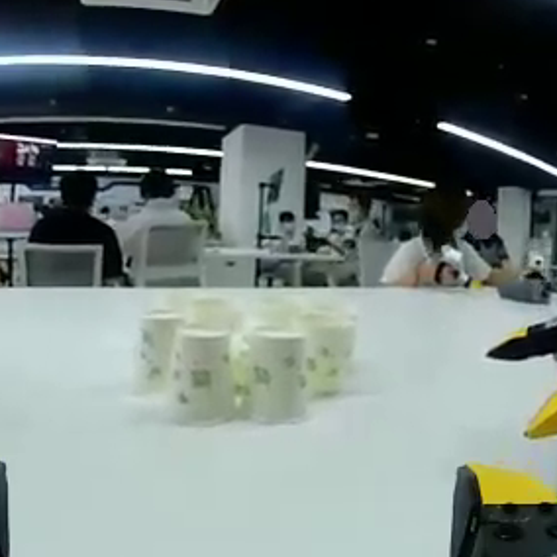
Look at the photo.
I'm curious how wide the white paper cup at 277,389 is.
=> 4.8 cm.
